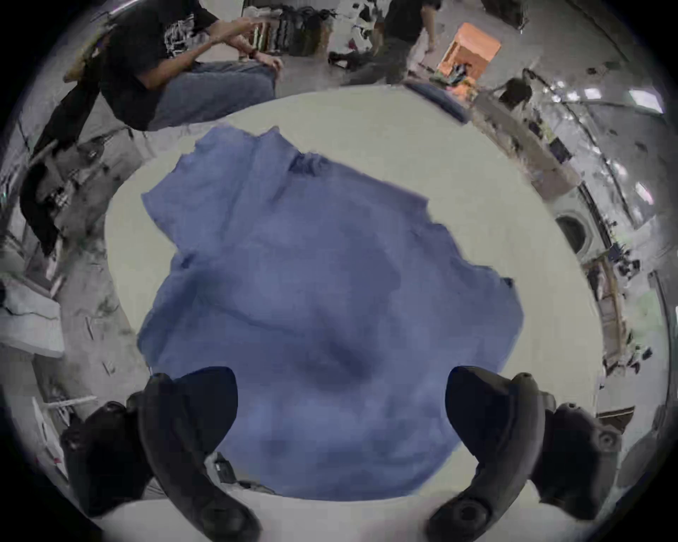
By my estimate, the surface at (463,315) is 20.1 cm from the camera.
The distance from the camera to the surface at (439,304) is 19.9 cm.
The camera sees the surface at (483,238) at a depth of 26.6 cm.
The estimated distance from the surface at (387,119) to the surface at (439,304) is 36.5 cm.
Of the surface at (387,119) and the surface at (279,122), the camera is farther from the surface at (387,119).
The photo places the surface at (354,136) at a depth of 26.9 cm.
